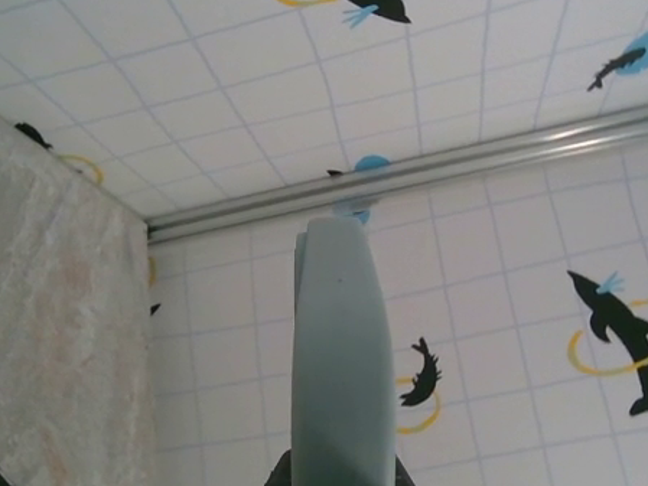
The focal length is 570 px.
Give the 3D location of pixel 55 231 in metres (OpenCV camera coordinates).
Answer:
(-0.261, -0.011, 0.554)

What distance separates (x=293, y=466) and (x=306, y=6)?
0.468 meters

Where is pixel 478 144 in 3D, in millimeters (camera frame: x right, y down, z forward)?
(196, -123, 724)

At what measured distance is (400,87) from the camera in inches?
23.57

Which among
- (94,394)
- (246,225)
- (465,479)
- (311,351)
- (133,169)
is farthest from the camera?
(246,225)

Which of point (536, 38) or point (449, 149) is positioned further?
point (449, 149)

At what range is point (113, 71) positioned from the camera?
517 millimetres

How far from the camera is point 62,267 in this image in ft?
1.815

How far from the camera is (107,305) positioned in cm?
61.5

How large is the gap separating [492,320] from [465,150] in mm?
218

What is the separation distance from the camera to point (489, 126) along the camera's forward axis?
693mm

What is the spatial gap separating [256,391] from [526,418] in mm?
331

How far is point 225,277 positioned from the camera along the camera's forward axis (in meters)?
0.774

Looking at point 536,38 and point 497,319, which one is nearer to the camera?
point 536,38

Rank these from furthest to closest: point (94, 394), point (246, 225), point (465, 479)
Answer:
point (246, 225) > point (465, 479) > point (94, 394)

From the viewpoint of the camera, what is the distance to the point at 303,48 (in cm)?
52.4

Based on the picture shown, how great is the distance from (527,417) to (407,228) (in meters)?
0.274

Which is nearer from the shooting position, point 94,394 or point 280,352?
point 94,394

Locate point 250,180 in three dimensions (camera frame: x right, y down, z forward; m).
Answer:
(-0.095, -0.079, 0.739)

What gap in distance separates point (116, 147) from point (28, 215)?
0.140 meters

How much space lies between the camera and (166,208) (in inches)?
30.55

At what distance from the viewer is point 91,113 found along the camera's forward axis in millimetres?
567

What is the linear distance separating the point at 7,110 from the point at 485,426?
0.603 meters
